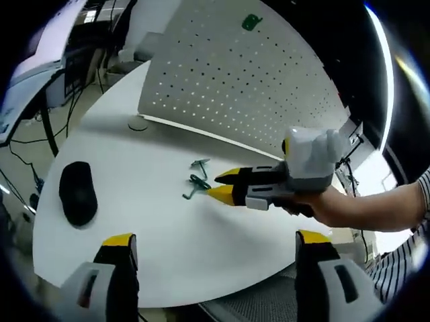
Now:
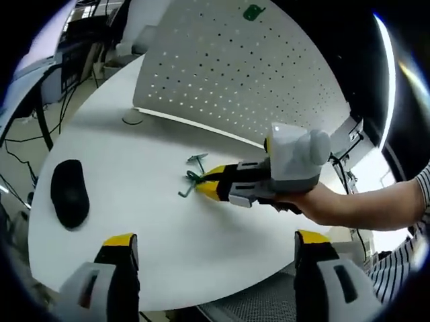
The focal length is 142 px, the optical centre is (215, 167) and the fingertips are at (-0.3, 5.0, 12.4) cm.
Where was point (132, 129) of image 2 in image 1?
[137, 134]
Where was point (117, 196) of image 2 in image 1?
[123, 198]
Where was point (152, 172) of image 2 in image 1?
[157, 175]
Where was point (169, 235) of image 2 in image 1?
[174, 236]
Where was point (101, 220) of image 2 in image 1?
[108, 220]
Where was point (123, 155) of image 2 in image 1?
[129, 159]
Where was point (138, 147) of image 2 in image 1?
[144, 152]
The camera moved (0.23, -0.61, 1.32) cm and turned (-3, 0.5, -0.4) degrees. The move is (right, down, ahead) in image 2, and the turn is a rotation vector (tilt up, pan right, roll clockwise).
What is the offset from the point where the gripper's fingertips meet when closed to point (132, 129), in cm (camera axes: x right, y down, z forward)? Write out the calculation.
In image 1: (137, 134)
Lens distortion: too large to triangulate
Estimated depth: about 25.0 cm
Right of the camera: about -17.3 cm
Down from the camera: about -8.0 cm
Offset = (right, down, depth) - fingertips = (-17.3, -8.0, 25.0) - (-0.3, 5.0, 12.4) = (-17.0, -13.0, 12.6) cm
Between the fingers? no
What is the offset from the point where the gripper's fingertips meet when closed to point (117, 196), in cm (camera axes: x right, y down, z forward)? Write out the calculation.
In image 1: (123, 198)
Lens distortion: too large to triangulate
Estimated depth: about 16.8 cm
Right of the camera: about -14.3 cm
Down from the camera: about 4.1 cm
Offset = (right, down, depth) - fingertips = (-14.3, 4.1, 16.8) - (-0.3, 5.0, 12.4) = (-14.0, -0.9, 4.4) cm
Between the fingers? no
